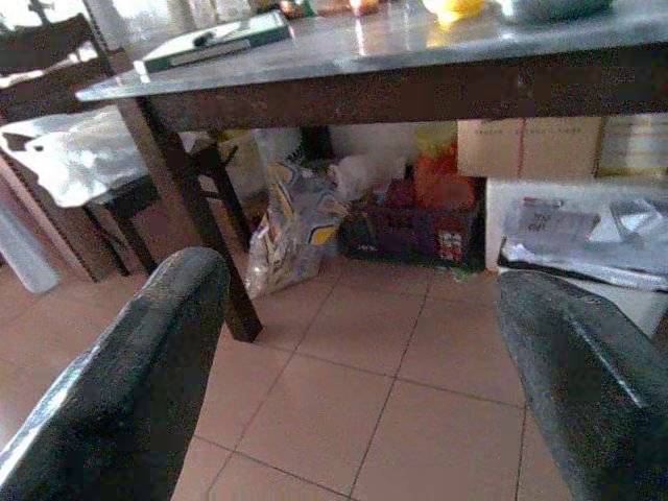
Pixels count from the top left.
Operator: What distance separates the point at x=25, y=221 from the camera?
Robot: I'd estimate 58.6 inches.
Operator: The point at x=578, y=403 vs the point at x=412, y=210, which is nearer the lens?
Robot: Going with the point at x=578, y=403.
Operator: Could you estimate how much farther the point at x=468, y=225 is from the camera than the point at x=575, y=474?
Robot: The point at x=468, y=225 is farther by 42.6 inches.
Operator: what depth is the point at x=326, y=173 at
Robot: The depth is 49.8 inches.
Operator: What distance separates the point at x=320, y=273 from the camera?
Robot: Looks like 53.3 inches.
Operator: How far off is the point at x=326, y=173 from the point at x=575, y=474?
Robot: Approximately 48.2 inches.
